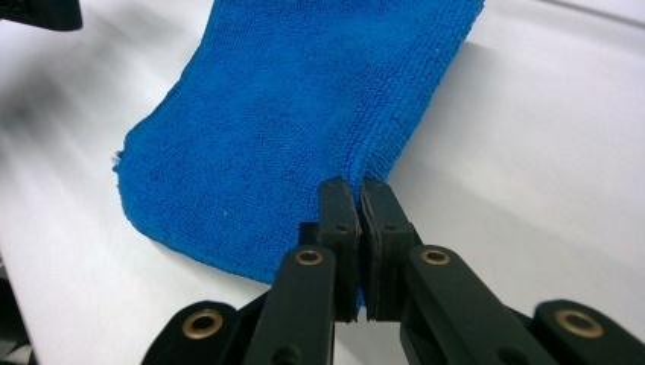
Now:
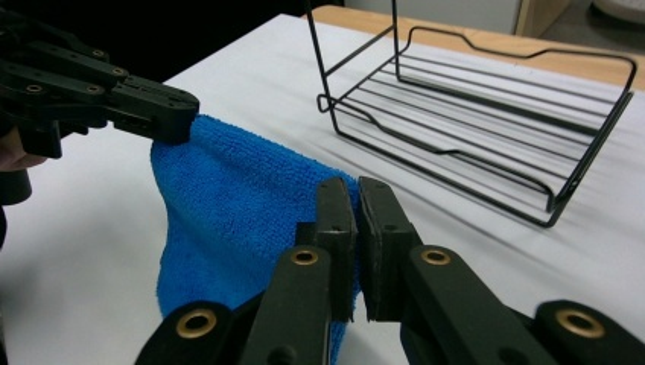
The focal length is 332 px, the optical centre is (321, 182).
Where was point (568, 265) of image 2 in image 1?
out of view
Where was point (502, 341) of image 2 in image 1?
on the gripper
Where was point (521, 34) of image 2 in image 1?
out of view
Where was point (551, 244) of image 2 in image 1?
out of view
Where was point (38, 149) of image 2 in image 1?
out of view
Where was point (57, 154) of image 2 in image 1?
out of view
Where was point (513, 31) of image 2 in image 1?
out of view
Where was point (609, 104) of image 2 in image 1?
out of view
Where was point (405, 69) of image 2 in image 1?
out of view
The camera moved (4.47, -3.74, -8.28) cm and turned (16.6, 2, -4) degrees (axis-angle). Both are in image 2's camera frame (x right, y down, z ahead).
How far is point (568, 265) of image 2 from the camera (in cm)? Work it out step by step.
Same point in image 1: out of view, so can't triangulate
Estimated depth ≈ 20.3 cm
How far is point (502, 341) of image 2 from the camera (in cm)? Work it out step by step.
Same point in image 1: it moves with the camera, so can't triangulate
Estimated depth ≈ 4.8 cm
